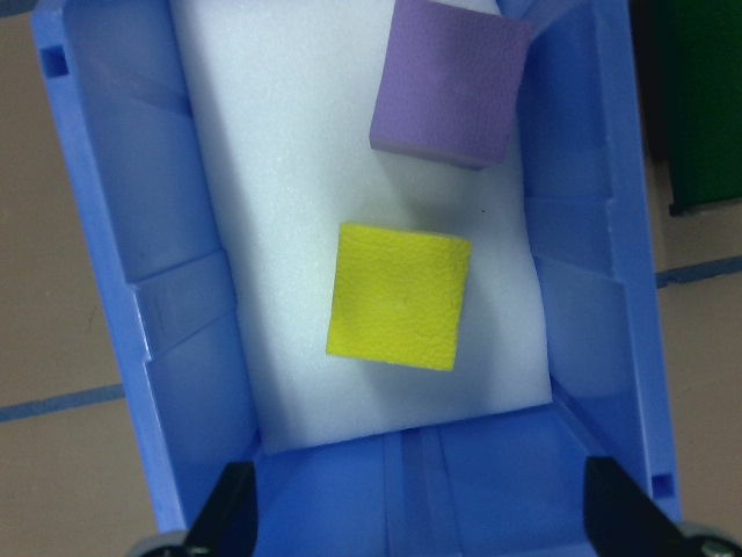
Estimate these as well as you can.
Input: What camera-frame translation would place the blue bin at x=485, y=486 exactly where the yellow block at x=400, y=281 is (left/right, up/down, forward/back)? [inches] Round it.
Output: 2 to the left / 4 up / 1 back
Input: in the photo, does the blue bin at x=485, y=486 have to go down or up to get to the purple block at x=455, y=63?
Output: up
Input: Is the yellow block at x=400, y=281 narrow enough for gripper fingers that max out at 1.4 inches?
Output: nope
